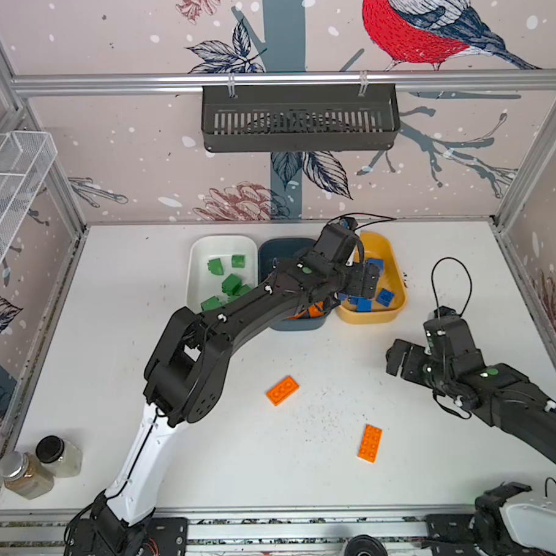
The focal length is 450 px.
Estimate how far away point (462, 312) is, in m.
0.78
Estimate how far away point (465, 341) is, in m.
0.68
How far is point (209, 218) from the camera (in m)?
1.27
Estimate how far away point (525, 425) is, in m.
0.55
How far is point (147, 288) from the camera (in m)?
1.10
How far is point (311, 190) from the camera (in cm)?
120.6
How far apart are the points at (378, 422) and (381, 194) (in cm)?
61.1
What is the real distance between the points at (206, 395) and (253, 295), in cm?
15.9
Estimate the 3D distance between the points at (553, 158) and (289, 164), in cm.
63.1
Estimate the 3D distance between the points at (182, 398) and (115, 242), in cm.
75.7
